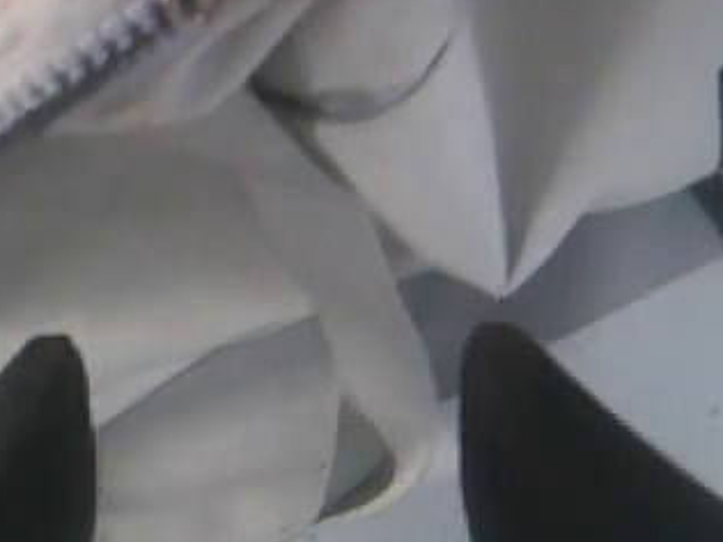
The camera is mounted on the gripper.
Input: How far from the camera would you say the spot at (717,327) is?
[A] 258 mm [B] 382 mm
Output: A
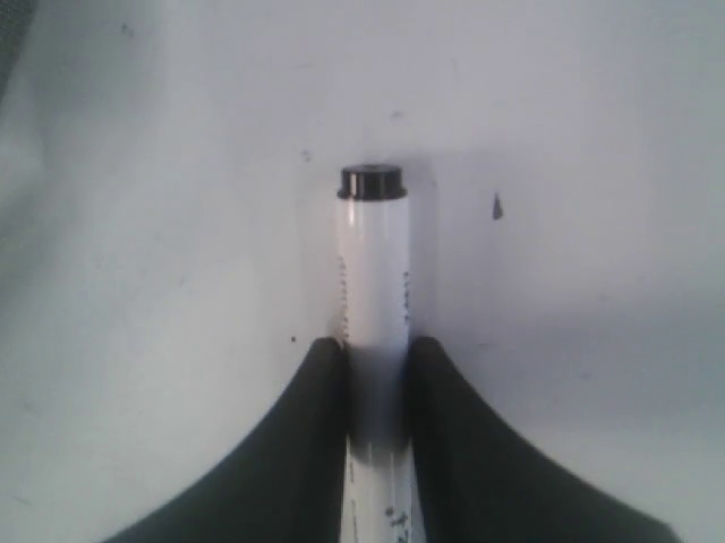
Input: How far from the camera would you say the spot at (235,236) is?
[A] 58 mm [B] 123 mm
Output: B
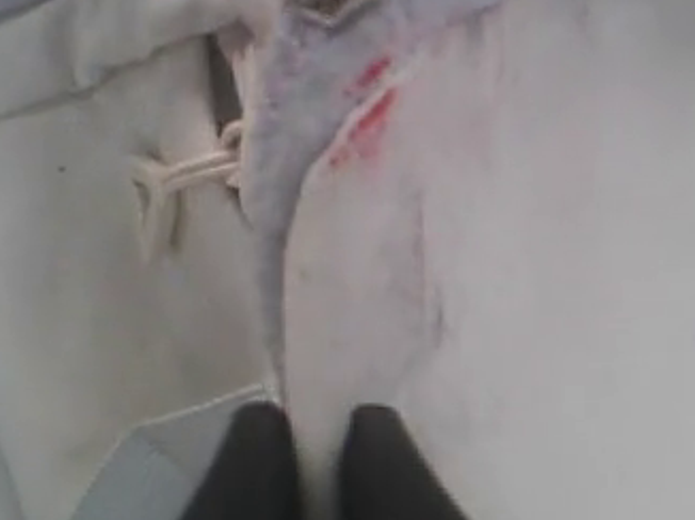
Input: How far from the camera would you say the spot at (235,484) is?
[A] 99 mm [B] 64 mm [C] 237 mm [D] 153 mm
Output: A
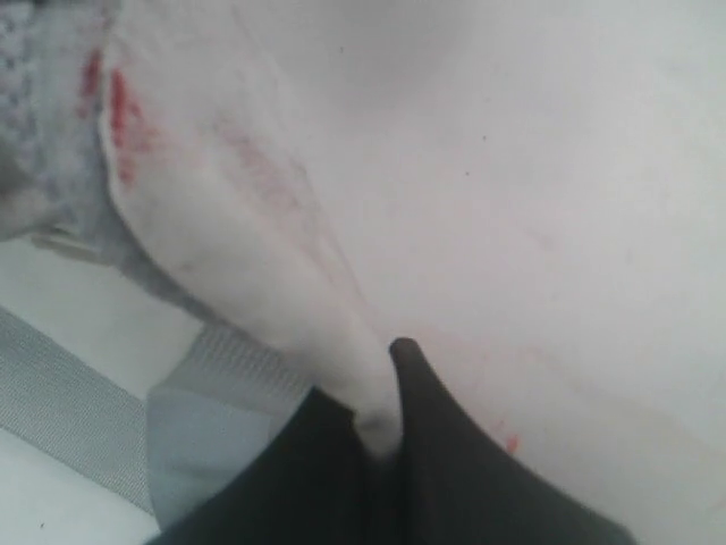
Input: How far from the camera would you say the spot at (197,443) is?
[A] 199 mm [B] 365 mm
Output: A
